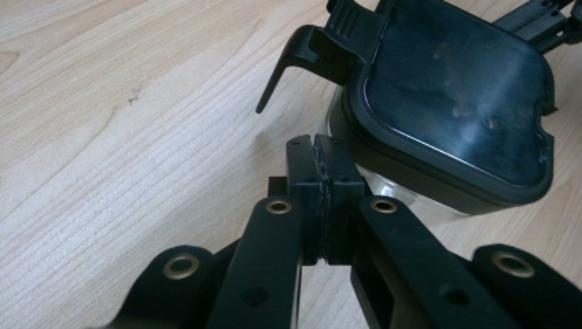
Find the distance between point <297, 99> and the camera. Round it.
Around 8 inches.

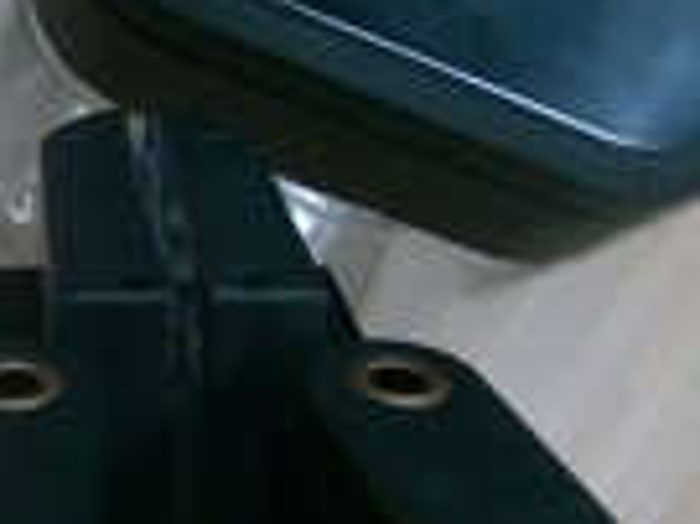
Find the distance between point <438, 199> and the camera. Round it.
Around 5 inches.

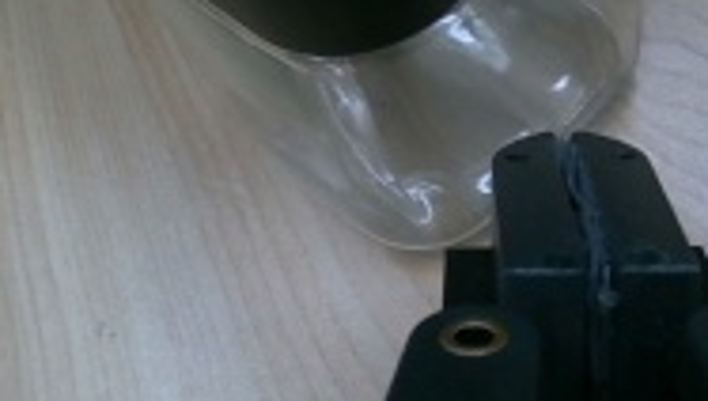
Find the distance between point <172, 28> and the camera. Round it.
Around 8 inches.

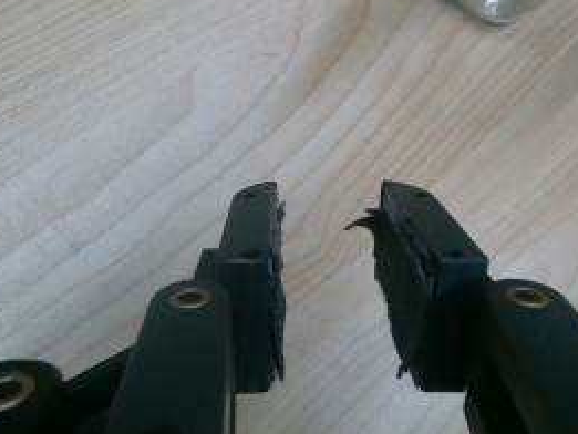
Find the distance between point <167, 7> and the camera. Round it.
Around 7 inches.

